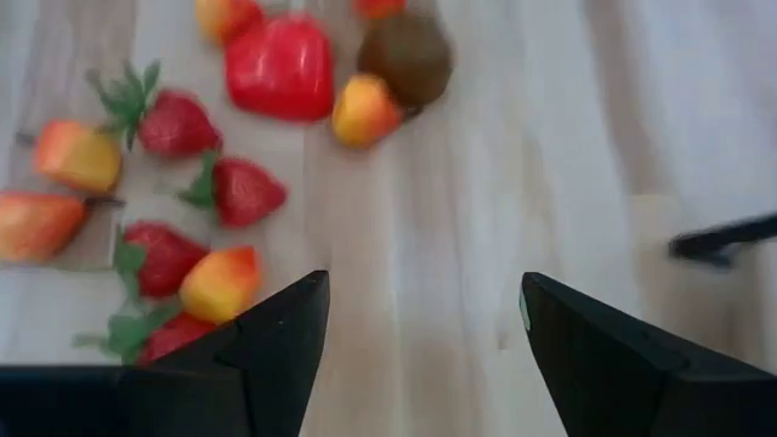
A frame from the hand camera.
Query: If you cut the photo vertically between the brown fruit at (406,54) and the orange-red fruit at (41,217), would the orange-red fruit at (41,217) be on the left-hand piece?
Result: yes
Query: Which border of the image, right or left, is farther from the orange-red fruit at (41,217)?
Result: right
